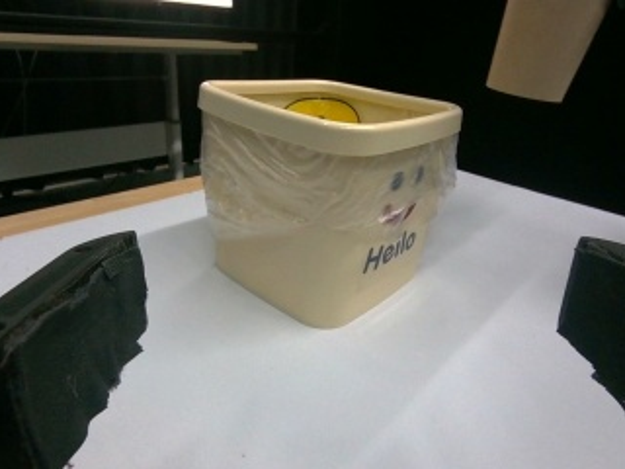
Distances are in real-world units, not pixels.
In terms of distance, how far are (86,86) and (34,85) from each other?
0.205 m

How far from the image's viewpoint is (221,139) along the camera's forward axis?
30.1 cm

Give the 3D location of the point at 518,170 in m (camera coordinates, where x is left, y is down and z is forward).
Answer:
(-0.486, -0.150, 0.996)

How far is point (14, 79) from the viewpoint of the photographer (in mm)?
1681

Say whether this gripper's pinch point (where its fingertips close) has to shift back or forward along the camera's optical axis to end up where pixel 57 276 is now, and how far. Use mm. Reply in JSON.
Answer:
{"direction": "back", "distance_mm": 44}

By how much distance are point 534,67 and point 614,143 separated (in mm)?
715

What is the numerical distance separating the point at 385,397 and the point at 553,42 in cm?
25.0

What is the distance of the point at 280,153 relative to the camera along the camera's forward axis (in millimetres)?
268

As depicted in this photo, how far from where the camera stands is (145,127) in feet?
6.169

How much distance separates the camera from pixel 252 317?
1.022 feet

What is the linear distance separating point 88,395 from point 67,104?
2136 millimetres

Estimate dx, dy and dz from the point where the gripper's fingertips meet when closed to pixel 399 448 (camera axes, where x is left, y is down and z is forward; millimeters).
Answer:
(-36, 105, 108)

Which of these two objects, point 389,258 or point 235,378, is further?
point 389,258

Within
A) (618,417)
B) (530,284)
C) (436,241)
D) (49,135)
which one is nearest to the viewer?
(618,417)

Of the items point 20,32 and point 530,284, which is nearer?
point 530,284

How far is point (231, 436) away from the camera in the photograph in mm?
220

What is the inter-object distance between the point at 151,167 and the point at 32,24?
1.128 metres

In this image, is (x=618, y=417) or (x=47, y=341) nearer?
(x=47, y=341)

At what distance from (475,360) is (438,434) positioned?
2.96 inches

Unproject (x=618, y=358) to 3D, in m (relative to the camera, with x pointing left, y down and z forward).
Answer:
(-0.055, 0.022, 0.076)

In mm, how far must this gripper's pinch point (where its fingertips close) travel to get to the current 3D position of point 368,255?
184

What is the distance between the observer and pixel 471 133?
1.073 meters

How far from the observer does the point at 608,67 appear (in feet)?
2.684

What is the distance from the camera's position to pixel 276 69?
2.018m

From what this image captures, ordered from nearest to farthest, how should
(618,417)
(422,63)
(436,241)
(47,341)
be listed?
(47,341) → (618,417) → (436,241) → (422,63)

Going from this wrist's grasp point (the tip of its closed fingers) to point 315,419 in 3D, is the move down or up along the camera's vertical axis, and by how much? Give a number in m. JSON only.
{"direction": "down", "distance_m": 0.095}

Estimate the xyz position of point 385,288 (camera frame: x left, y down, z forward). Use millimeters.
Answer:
(-58, 43, 339)
